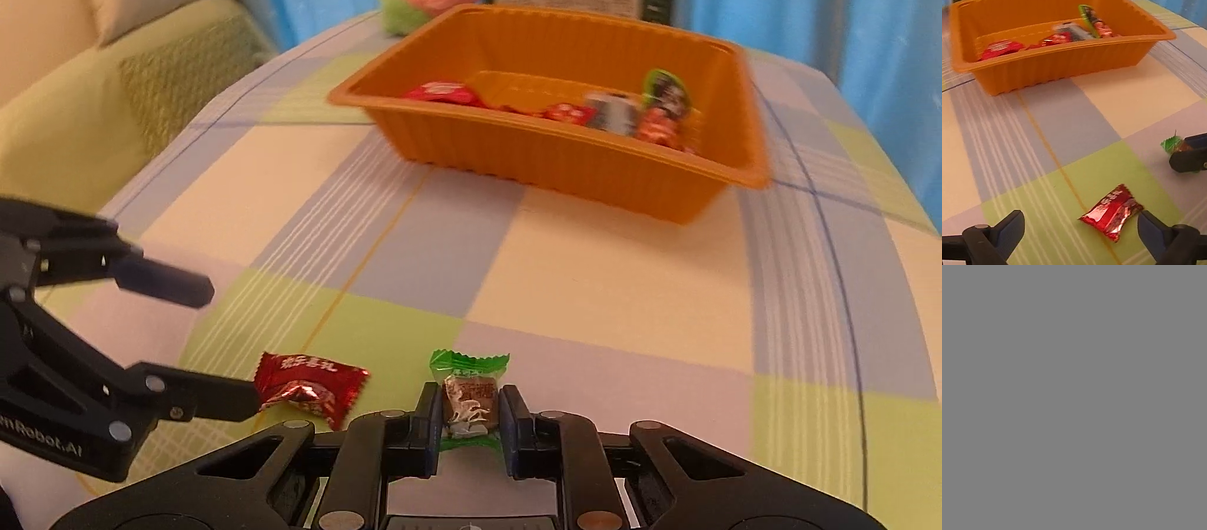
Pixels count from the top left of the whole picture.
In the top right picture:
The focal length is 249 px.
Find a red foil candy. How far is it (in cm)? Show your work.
Location: (1111, 213)
Edge pixels: (1100, 200), (1123, 226)
Size in pixels = √((1123 − 1100)² + (226 − 200)²) = 35 px
Real size ≈ 2.7 cm
Distance = focal length × real size / size in pixels = 249 × 2.7 / 35 = 19.2 cm
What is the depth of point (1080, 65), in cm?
28.6
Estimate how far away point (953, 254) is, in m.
0.084
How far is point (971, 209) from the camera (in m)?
0.189
